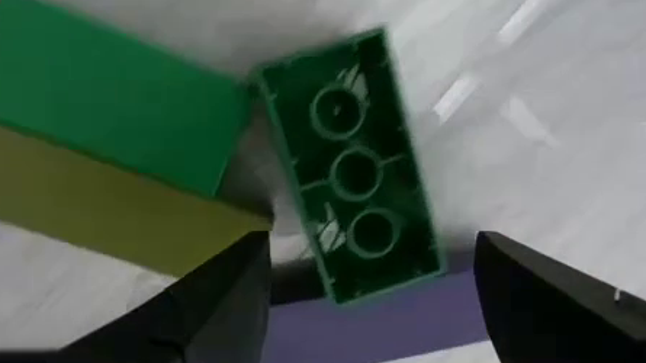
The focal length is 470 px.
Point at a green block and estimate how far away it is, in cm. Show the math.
Position in the image: (77, 84)
Opposite edges: (87, 153), (129, 37)
Apparent span = √((129 − 87)² + (153 − 37)²) = 123 px
Physical span ≈ 3.0 cm
Depth = focal length × physical span / apparent span = 470 × 3.0 / 123 = 11.5 cm
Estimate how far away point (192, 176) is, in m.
0.117
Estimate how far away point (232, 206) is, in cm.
12.2
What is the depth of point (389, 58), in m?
0.111
